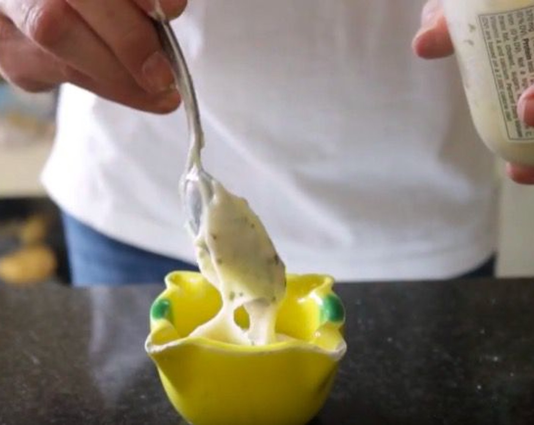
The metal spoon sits 78cm from the camera.
